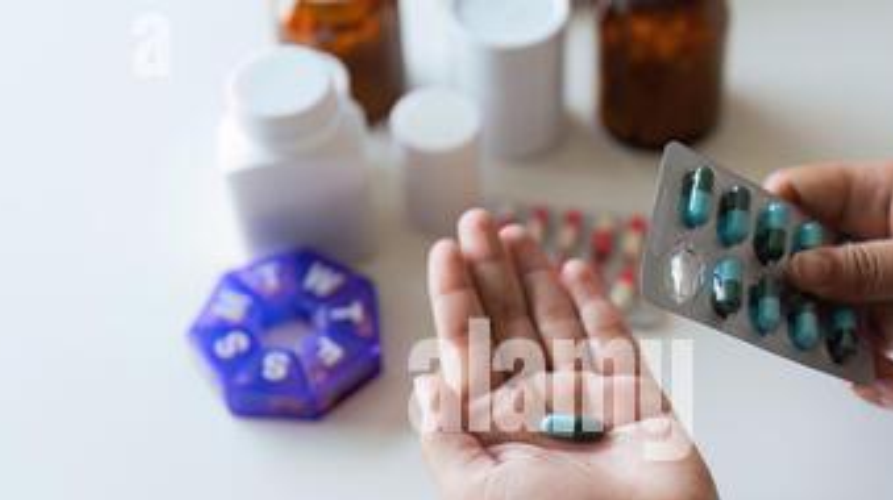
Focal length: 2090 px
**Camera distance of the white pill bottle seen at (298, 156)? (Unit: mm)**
Approximately 927mm.

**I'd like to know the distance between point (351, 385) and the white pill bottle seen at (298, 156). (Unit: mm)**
It comes to 104mm.

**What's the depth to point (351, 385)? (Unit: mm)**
936mm.

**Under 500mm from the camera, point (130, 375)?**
No.

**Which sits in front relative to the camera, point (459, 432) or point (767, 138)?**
Point (459, 432) is nearer the lens.

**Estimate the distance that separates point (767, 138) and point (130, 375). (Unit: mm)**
Around 332mm, point to point.

